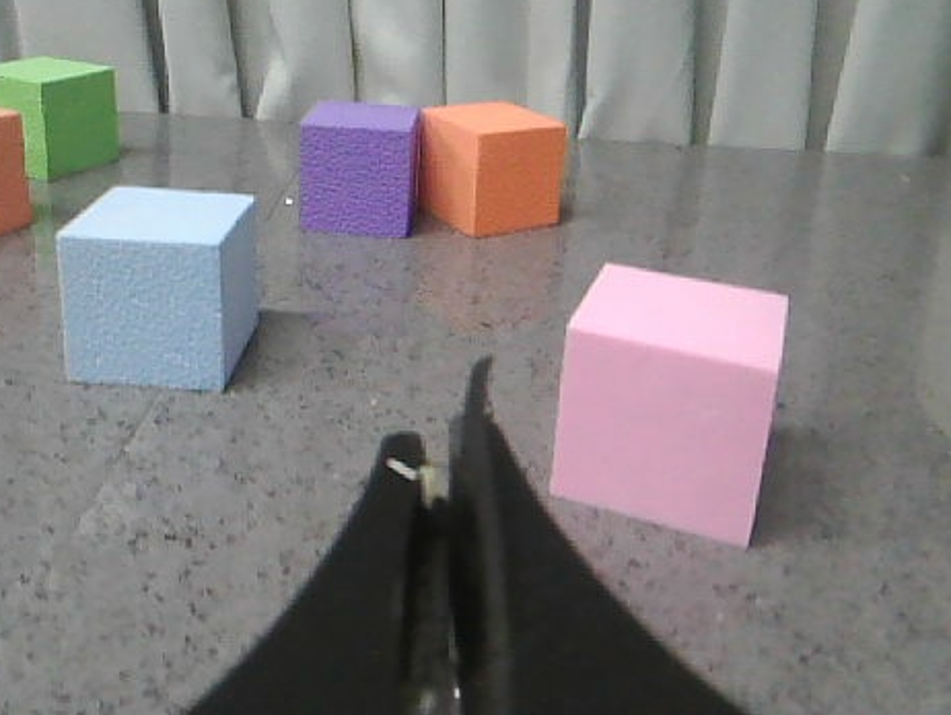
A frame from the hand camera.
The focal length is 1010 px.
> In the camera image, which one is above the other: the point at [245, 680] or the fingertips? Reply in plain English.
The fingertips appear above the point at [245, 680] in the camera image.
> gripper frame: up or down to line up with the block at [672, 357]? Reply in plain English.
For pointing at the block at [672, 357], the required vertical shift in gripper coordinates is down.
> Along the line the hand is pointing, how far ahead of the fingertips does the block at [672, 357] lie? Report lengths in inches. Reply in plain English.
In the gripper's forward direction, the gap from the tips to the block at [672, 357] measures 6.7 inches.
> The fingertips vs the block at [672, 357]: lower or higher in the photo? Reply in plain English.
In the photo, the fingertips appear lower than the block at [672, 357].
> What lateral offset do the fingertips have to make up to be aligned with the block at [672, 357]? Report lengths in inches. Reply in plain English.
The left-right offset of the block at [672, 357] with respect to the end effector is 2.7 inches right.
